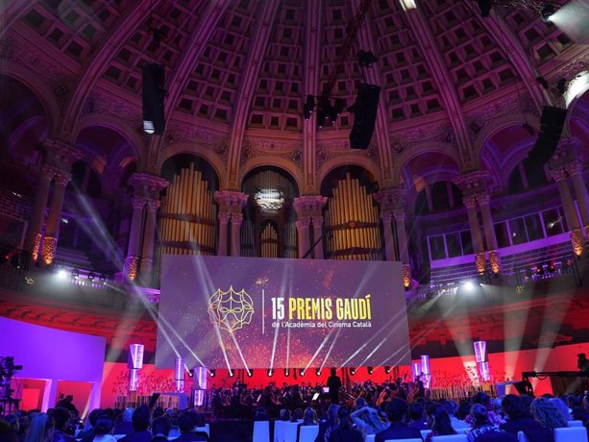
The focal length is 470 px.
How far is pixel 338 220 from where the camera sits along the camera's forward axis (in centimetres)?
2267

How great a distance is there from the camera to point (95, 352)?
15495 mm

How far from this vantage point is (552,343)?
693 inches

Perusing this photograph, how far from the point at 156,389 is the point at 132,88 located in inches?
490

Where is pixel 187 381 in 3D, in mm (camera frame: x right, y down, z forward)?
(-3862, 5837, 17332)

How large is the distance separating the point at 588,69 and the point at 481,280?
923 centimetres

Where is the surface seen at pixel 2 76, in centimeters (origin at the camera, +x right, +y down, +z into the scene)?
(-1085, -538, 1796)

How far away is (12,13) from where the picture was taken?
15.7 m

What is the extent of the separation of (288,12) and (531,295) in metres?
15.7

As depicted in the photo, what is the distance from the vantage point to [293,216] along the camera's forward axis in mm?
23182

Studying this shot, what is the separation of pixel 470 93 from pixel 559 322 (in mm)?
10863

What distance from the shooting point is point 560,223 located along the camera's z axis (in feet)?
68.9

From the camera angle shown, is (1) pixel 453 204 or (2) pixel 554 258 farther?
(1) pixel 453 204

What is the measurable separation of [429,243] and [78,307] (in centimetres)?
1653

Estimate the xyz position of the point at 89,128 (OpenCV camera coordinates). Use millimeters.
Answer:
(-9016, -4089, 21194)

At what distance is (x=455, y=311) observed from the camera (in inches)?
728

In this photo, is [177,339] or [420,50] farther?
[420,50]

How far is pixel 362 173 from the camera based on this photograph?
23789 mm

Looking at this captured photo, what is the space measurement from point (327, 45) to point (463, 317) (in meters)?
13.5

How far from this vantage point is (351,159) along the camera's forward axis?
2337cm

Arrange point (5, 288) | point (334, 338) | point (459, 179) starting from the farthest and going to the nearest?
point (459, 179), point (334, 338), point (5, 288)

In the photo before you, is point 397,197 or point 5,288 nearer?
point 5,288

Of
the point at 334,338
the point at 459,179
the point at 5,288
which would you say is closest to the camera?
the point at 5,288
